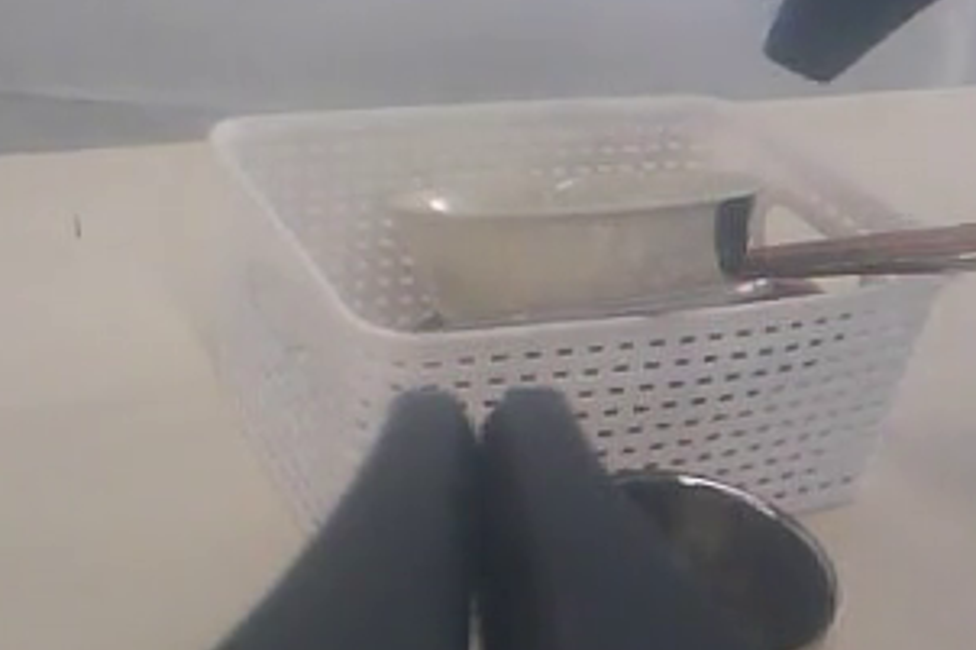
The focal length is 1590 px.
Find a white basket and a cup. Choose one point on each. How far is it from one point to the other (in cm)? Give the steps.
White basket: pixel (764, 396), depth ≈ 50.9 cm
Cup: pixel (757, 564), depth ≈ 38.2 cm
Offset in the image plane ≈ 2.9 cm
Depth offset = 50.9 − 38.2 = 12.7 cm
Distance = √(offset in the image plane² + depth offset²) = √(2.9² + 12.7²) = 13.0 cm
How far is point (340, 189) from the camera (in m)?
0.605
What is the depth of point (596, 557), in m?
0.090
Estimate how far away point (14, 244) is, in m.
0.632
